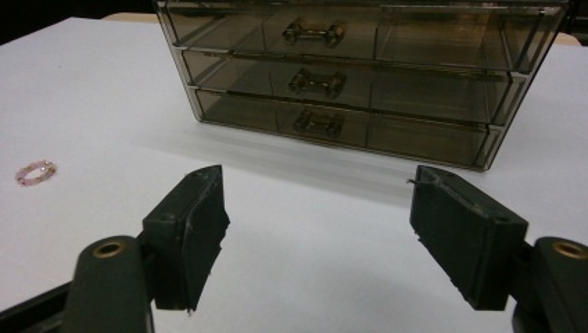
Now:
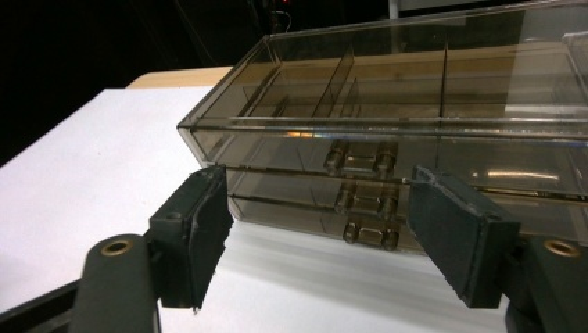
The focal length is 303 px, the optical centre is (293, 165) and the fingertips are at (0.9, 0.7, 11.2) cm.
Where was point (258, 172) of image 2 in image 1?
[223, 56]
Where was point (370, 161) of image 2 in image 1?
[323, 34]
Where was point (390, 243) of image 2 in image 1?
[333, 130]
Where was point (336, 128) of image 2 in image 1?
[297, 2]
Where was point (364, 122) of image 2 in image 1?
out of view
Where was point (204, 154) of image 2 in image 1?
[176, 38]
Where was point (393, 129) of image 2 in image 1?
[347, 1]
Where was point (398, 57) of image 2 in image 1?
out of view
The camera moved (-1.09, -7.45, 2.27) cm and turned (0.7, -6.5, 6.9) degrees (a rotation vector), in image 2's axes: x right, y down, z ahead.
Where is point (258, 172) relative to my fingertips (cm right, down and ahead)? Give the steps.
Match in image 1: (223, 56)
Lens distortion: small
Without the rotation = (223, 56) rotated by (-0.7, 6.5, -6.9) degrees = (247, 69)
Parallax in y = 69 - 172 = -103 px
Pixels from centre = 69 - 165 = -96 px
Depth = (focal length * move down - pixels from centre * move ahead) / parallax = (303 * (-7.45) - (-96) * 2.27) / (-103) = (-2257.35 - (-217.92)) / (-103) = -2039.43 / (-103) = 19.8 cm
Right of the camera = (x - centre x) * depth / focal length = (258 - 293) * 19.8 / 303 = -2.3 cm
Down from the camera = (y - centre y) * depth / focal length = (172 - 165) * 19.8 / 303 = 0.5 cm
From the fingertips = (right, down, depth) - fingertips = (-2.3, 0.5, 19.8) - (0.9, 0.7, 11.2) = (-3.2, -0.2, 8.6) cm
Is that point where the fingertips would close? no
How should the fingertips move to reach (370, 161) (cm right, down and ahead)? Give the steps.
Match in image 1: (323, 34)
Lens distortion: small
Without the rotation = (323, 34) rotated by (-0.7, 6.5, -6.9) degrees = (342, 32)
Parallax in y = 32 - 161 = -129 px
Pixels from centre = 32 - 165 = -133 px
Depth = (focal length * move down - pixels from centre * move ahead) / parallax = (303 * (-7.45) - (-133) * 2.27) / (-129) = (-2257.35 - (-301.91)) / (-129) = -1955.44 / (-129) = 15.2 cm
Right of the camera = (x - centre x) * depth / focal length = (370 - 293) * 15.2 / 303 = 3.9 cm
Down from the camera = (y - centre y) * depth / focal length = (161 - 165) * 15.2 / 303 = -0.2 cm
From the fingertips = (right, down, depth) - fingertips = (3.9, -0.2, 15.2) - (0.9, 0.7, 11.2) = (3.0, -0.9, 4.0) cm
Is that point where the fingertips would close? no
